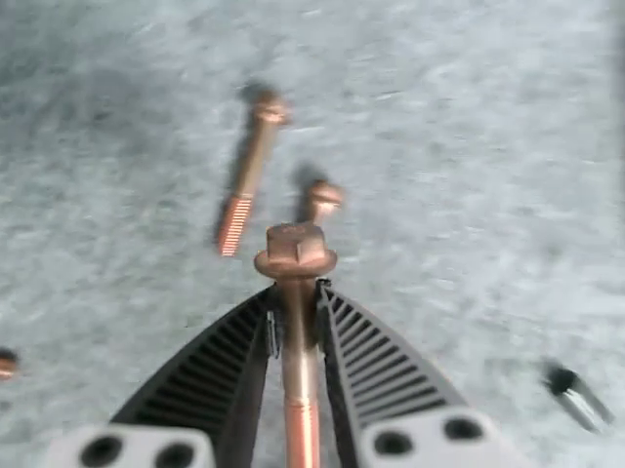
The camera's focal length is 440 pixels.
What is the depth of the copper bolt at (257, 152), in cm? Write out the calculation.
True size ≈ 7.7 cm
Endpoints: (223, 255), (276, 95)
Apparent size = √((276 - 223)² + (255 - 95)²) = 169 px
Depth = focal length × true size / apparent size = 440 × 7.7 / 169 = 20.0 cm
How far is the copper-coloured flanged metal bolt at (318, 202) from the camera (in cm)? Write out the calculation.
True size ≈ 1.9 cm
Endpoints: (308, 213), (336, 185)
Apparent size = √((336 - 308)² + (213 - 185)²) = 40 px
Depth = focal length × true size / apparent size = 440 × 1.9 / 40 = 20.9 cm
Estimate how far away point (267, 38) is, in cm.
20.6
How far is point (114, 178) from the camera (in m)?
0.196
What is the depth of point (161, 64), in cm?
19.7
